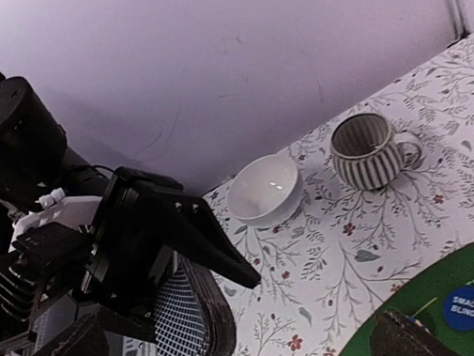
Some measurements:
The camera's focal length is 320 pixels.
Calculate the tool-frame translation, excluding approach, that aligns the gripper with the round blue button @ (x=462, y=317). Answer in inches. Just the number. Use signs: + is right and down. (+8.9, +5.8)
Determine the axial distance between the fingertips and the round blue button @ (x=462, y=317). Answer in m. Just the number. 0.093
